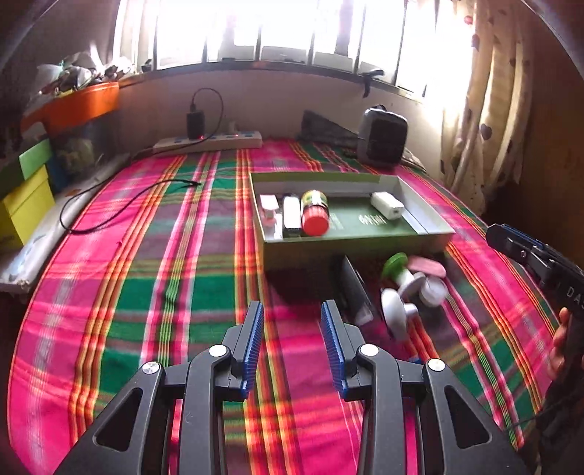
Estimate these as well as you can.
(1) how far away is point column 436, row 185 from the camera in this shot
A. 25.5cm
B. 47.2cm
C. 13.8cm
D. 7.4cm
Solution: B
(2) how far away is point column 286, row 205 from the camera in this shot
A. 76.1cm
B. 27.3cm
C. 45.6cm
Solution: B
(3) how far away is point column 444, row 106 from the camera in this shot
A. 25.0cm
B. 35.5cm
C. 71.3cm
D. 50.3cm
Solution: D
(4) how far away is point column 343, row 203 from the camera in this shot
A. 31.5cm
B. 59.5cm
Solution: A
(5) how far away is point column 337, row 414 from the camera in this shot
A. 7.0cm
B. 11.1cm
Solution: B
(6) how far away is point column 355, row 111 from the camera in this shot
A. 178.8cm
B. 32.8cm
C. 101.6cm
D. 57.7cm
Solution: D
